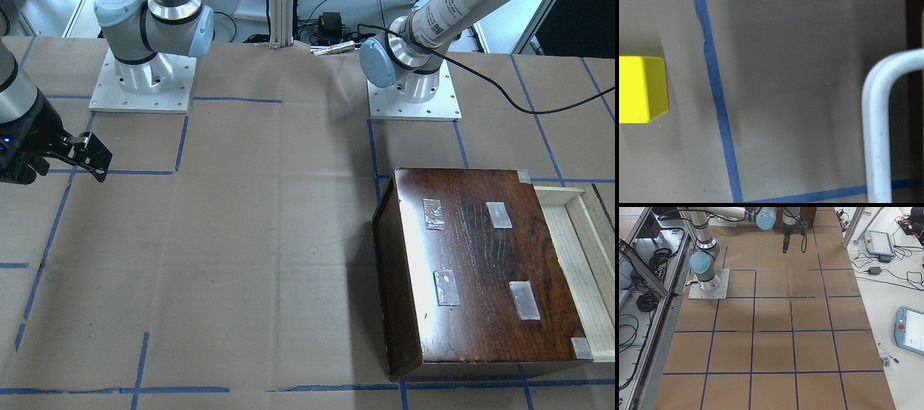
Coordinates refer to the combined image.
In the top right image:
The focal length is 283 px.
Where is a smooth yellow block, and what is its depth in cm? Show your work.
Pixel: (623, 89)
Opposite edges: (624, 55), (624, 123)
Apparent size = 123 - 55 = 68 px
Physical size: about 4.9 cm
Distance = focal length * physical size / apparent size = 283 * 4.9 / 68 = 20.4 cm
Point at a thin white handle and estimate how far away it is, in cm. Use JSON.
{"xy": [878, 177], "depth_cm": 13.5}
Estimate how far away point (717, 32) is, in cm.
24.7
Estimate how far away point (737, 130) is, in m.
0.272
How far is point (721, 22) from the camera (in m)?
0.245
